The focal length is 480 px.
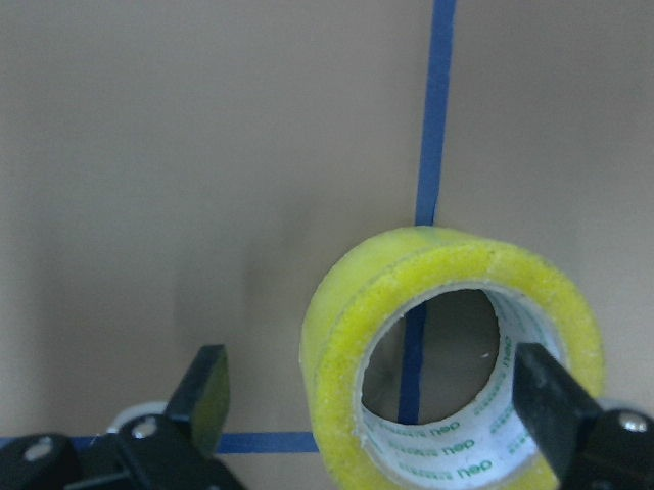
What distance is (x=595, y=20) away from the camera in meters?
0.21

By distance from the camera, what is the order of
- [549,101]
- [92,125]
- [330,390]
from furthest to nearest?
[549,101], [92,125], [330,390]

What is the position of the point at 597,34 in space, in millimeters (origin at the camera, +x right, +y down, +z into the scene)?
(116, -92, 210)

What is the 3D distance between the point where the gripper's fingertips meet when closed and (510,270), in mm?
58

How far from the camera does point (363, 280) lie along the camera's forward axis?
166mm

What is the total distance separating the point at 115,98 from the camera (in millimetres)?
188

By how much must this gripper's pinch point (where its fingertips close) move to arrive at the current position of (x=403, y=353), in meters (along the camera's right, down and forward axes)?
(0.019, 0.012, 0.059)

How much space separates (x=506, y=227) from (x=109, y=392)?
18.8cm

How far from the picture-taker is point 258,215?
20.1cm

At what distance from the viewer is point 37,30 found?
0.18m

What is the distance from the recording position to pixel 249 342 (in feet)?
0.68

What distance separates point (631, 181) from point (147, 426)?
225mm

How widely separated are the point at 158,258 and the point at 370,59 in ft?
0.40

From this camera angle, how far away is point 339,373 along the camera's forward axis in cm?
16.2

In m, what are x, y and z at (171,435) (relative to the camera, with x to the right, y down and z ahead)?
(-0.034, 0.040, 0.099)

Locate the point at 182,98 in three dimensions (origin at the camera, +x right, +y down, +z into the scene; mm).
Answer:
(-61, -58, 191)

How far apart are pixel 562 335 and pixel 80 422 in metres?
0.20

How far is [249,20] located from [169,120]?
51mm

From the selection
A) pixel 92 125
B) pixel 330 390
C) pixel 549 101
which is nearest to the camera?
pixel 330 390

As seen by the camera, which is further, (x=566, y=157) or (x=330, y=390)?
(x=566, y=157)

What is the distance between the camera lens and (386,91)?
7.93 inches

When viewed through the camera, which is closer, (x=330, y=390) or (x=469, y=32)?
(x=330, y=390)

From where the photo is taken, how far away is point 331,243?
20.7 cm

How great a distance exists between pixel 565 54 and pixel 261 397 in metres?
0.20

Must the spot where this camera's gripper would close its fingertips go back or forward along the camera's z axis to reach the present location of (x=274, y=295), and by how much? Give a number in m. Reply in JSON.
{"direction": "forward", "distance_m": 0.048}

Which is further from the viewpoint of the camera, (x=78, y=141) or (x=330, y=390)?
(x=78, y=141)

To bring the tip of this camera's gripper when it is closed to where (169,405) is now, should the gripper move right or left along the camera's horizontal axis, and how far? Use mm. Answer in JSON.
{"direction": "left", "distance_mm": 50}
